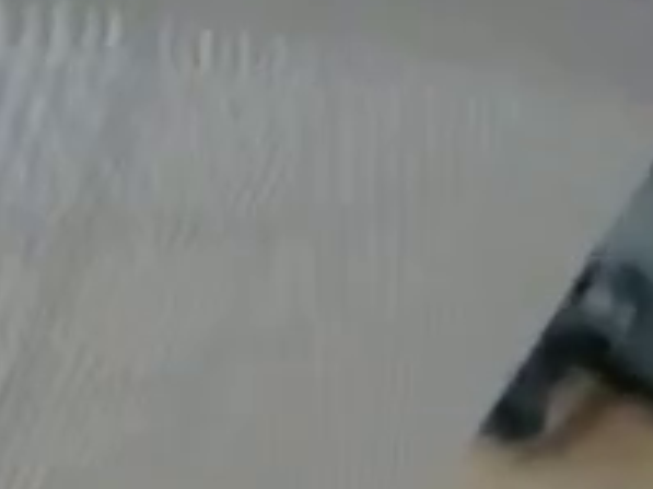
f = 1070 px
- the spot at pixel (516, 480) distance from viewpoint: 51.5 cm
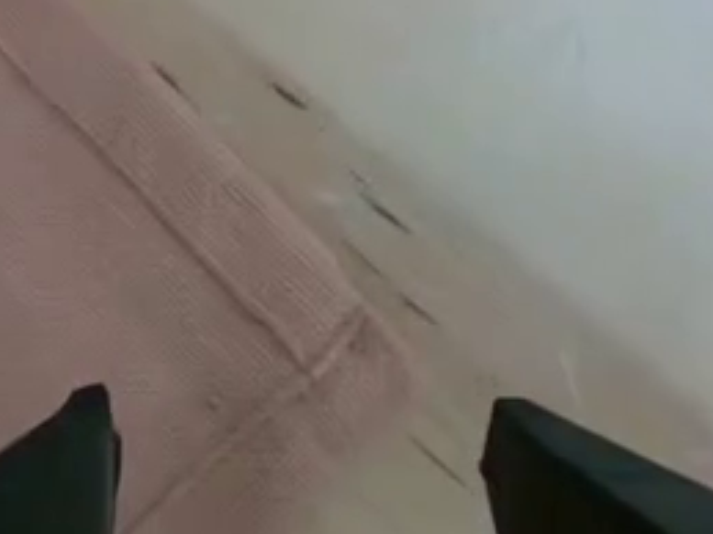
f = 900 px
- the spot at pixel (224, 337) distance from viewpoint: 14.3 cm
